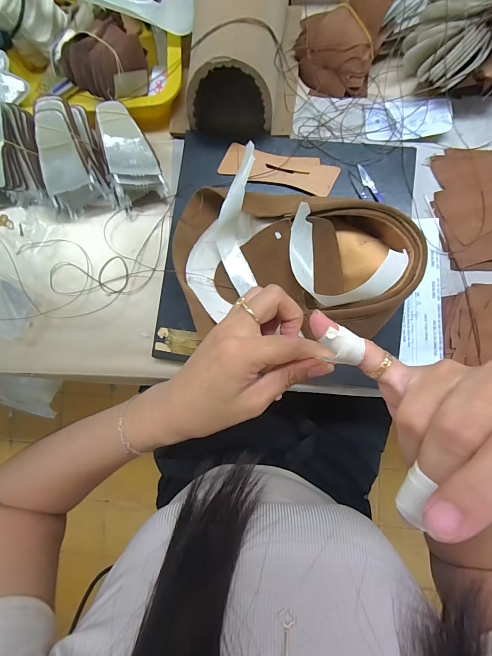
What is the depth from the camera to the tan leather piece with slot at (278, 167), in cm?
39.4
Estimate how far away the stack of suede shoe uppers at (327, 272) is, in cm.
36.5
